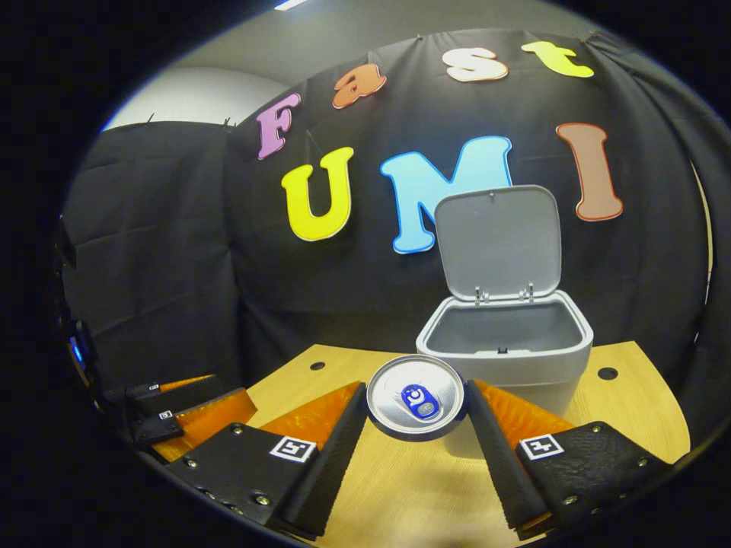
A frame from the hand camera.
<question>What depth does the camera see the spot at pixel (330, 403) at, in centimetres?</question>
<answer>11.4cm.</answer>
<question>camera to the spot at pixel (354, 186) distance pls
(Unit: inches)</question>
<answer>26.0in.</answer>
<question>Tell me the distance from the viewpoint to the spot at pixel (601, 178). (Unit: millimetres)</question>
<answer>328mm.</answer>
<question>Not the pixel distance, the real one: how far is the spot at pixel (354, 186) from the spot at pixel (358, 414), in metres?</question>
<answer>0.664m.</answer>
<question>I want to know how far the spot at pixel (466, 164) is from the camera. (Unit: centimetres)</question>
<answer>48.7cm.</answer>
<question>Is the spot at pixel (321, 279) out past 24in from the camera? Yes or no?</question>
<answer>Yes.</answer>
